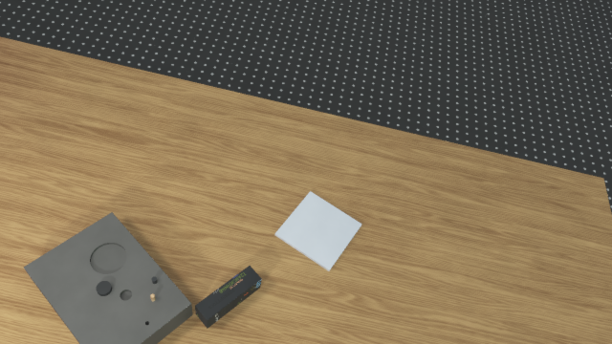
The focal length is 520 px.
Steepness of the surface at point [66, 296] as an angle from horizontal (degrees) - 0 deg
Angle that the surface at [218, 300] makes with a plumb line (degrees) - 90 deg
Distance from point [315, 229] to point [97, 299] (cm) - 33.0 cm
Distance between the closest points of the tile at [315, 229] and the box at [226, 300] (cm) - 7.8 cm
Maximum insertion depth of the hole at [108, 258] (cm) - 0.5 cm
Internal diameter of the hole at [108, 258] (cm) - 4.7 cm
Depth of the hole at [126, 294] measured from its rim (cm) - 0.6 cm
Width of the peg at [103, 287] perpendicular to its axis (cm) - 1.9 cm
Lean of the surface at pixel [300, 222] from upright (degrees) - 90 deg
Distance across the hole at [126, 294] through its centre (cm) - 1.5 cm
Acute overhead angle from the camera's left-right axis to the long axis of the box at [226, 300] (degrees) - 43 deg
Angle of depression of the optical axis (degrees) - 53 deg
